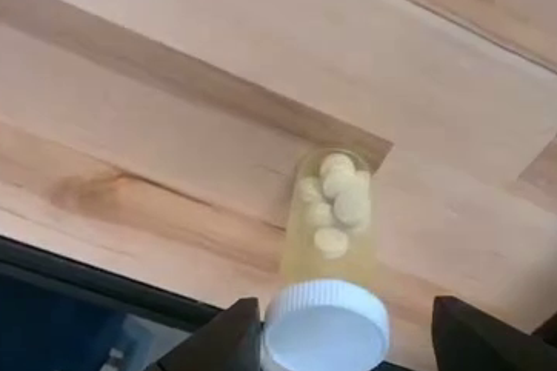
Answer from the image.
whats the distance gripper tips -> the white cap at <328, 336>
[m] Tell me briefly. The straight-line distance between the gripper tips and the white cap at <328, 336> is 0.01 metres.
